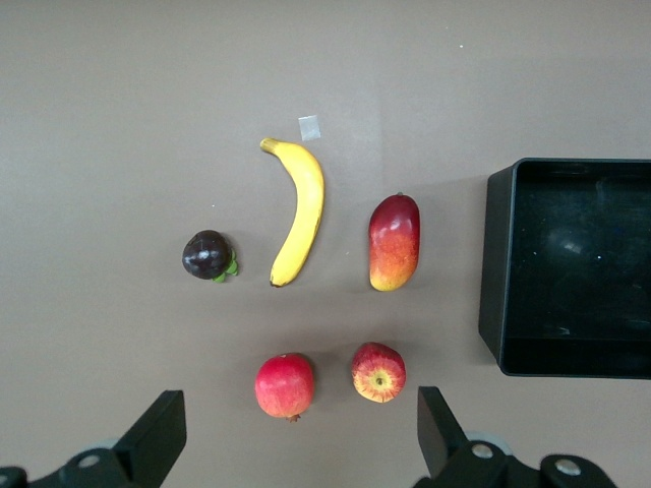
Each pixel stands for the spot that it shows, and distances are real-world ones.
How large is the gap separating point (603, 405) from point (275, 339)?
1.526ft

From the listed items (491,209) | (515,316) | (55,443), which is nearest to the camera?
(491,209)

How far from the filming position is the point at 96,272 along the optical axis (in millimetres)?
542

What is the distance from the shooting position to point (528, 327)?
53.3 cm

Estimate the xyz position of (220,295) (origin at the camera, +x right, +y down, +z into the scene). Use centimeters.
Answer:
(-14.9, 6.4, 54.0)

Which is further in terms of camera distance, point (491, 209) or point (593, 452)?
point (593, 452)

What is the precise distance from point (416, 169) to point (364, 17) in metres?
0.200

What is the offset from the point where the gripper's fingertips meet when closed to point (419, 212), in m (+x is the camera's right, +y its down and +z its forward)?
(0.122, -0.106, 0.321)

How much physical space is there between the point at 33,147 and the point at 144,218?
0.175 m

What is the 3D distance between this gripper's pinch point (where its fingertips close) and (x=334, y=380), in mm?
405

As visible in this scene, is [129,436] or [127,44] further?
[127,44]

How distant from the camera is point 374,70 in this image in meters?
0.498

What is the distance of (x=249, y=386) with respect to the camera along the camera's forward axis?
21.85 inches

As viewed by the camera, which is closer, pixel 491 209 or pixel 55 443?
pixel 491 209

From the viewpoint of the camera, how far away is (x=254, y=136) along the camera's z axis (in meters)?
0.512

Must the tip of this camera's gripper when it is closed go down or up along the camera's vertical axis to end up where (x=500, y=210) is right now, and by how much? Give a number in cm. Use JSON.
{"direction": "up", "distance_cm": 10.5}

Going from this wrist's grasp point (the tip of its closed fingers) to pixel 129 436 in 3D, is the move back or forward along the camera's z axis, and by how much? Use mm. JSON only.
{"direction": "back", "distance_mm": 47}

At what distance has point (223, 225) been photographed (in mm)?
528

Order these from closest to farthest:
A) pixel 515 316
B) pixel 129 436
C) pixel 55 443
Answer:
pixel 129 436 < pixel 515 316 < pixel 55 443

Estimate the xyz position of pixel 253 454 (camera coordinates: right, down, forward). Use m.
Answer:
(-0.109, 0.300, 0.568)

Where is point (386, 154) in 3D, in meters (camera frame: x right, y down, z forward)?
(0.074, -0.122, 0.510)

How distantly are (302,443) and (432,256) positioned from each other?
1.064 feet

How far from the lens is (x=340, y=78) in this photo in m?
0.500

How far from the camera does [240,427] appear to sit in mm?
563

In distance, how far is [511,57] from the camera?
0.491 metres

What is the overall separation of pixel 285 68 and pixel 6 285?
0.488 metres

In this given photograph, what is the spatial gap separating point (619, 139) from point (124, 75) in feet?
2.112
